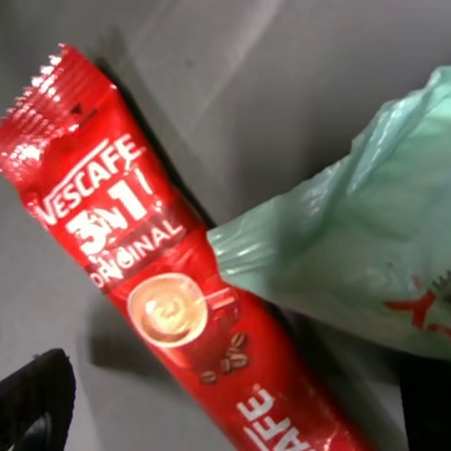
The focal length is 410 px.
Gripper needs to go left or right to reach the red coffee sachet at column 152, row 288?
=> left
